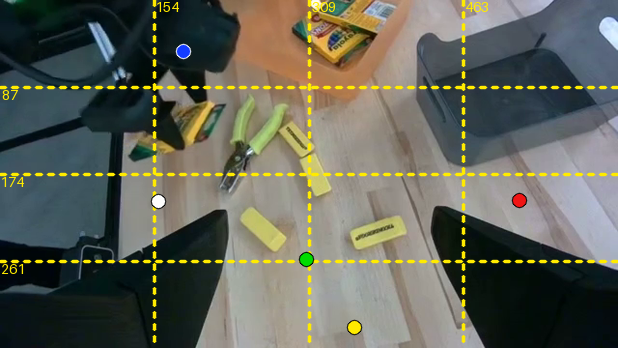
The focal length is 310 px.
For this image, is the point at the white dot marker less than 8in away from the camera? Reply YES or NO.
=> NO
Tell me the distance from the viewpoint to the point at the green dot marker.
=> approx. 13.6in
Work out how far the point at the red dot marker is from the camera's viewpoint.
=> approx. 13.0in
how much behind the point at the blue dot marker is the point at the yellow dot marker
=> approx. 1.9in
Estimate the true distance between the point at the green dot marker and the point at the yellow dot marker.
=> approx. 3.2in
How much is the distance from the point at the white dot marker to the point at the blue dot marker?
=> approx. 8.6in
